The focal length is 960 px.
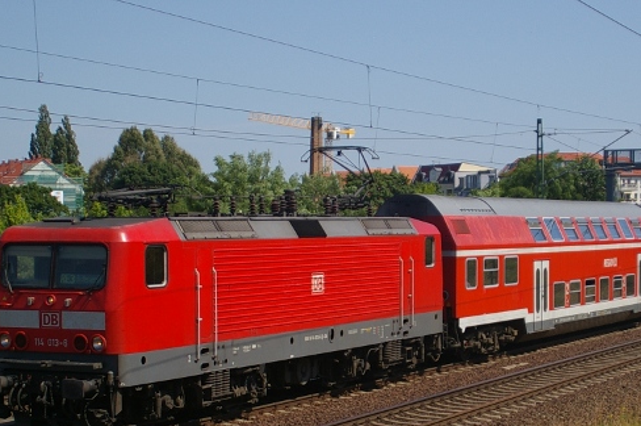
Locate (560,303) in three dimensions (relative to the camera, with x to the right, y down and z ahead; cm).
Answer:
(623, 234, 2443)

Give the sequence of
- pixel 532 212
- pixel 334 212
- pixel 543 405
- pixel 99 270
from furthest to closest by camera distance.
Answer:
pixel 532 212 > pixel 334 212 > pixel 543 405 > pixel 99 270

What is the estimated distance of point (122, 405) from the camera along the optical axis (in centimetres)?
1390

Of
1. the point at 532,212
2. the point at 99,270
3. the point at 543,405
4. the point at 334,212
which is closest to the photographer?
the point at 99,270

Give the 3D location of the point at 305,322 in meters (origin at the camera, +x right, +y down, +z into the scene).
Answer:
(-0.26, 1.93, 16.73)

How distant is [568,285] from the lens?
81.0 feet

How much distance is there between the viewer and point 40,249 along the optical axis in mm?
14037

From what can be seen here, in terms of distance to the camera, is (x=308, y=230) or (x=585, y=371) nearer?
(x=308, y=230)

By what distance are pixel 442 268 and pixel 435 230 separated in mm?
900

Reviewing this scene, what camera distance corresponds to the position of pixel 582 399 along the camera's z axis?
669 inches

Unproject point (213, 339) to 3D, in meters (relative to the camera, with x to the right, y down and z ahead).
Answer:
(-1.65, 1.98, 14.89)

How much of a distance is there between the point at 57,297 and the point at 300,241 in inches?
175

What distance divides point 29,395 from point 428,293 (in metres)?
9.09

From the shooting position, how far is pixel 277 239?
1609 cm

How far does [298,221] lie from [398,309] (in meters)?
3.39

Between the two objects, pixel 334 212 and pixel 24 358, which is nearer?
pixel 24 358

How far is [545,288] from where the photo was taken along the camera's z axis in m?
23.7

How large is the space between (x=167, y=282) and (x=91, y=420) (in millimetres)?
2238

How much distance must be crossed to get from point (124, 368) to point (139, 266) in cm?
144

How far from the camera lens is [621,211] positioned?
28.2 m

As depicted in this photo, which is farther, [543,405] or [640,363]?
[640,363]

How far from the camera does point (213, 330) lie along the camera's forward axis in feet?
48.8

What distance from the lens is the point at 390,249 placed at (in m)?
18.8
